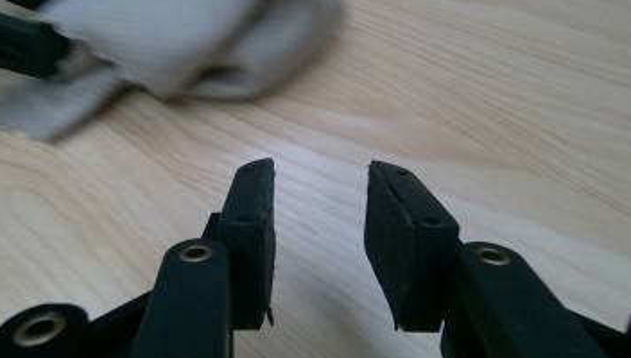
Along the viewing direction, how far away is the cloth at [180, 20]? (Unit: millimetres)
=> 150 millimetres
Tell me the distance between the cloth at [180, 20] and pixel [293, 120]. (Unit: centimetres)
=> 6.0 centimetres
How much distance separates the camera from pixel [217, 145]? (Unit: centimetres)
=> 16.1 centimetres
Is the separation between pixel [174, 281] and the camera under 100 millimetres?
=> yes
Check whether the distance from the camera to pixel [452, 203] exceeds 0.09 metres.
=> yes
